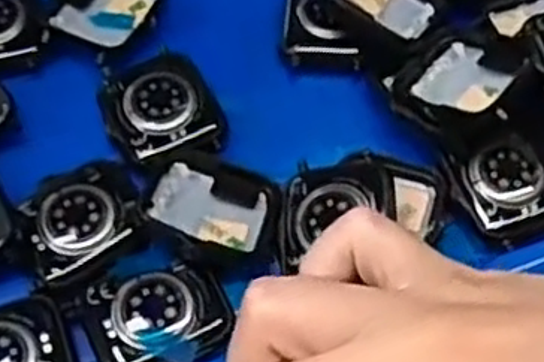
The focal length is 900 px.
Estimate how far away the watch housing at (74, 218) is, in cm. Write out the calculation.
Edge pixels: (22, 235), (138, 195)
Physical size ≈ 3.9 cm
Apparent size = √((138 − 22)² + (235 − 195)²) = 123 px
Distance = focal length × physical size / apparent size = 900 × 3.9 / 123 = 28.5 cm
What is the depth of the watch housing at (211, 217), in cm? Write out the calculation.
Edge pixels: (143, 208), (281, 208)
Physical size ≈ 4.5 cm
Apparent size = 281 − 143 = 138 px
Distance = focal length × physical size / apparent size = 900 × 4.5 / 138 = 29.3 cm
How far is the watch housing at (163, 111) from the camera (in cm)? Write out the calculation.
Edge pixels: (107, 133), (215, 97)
Physical size ≈ 3.9 cm
Apparent size = √((215 − 107)² + (133 − 97)²) = 114 px
Distance = focal length × physical size / apparent size = 900 × 3.9 / 114 = 30.8 cm
